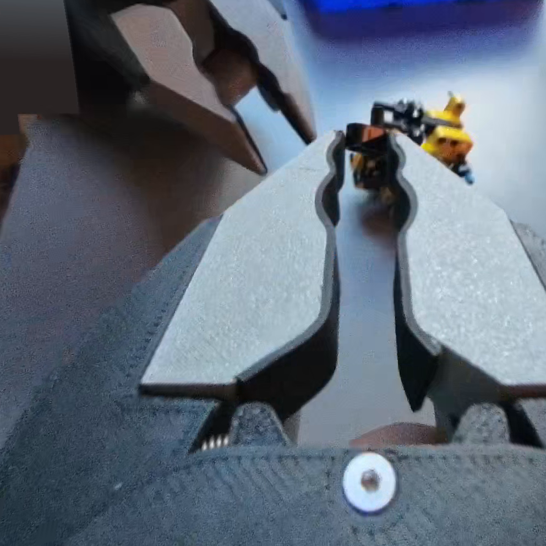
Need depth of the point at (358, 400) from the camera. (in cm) 19.8 cm
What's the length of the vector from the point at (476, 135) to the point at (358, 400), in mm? 200 mm
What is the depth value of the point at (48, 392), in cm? 7.5 cm
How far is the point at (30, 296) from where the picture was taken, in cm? 25.1 cm
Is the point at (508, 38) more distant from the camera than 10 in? yep
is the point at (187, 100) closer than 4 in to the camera nope
